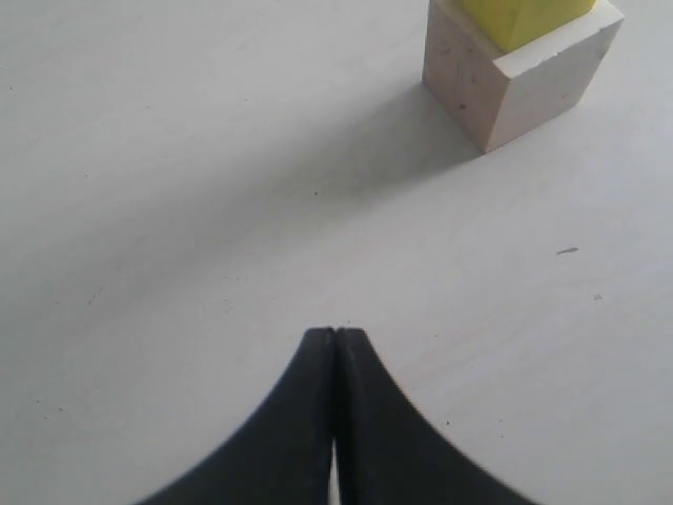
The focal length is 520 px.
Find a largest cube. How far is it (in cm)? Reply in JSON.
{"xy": [514, 75], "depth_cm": 28.8}
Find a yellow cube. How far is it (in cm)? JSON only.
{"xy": [526, 16], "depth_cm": 27.3}
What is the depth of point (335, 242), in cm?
34.4
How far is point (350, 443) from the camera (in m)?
0.080
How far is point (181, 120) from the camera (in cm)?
39.6
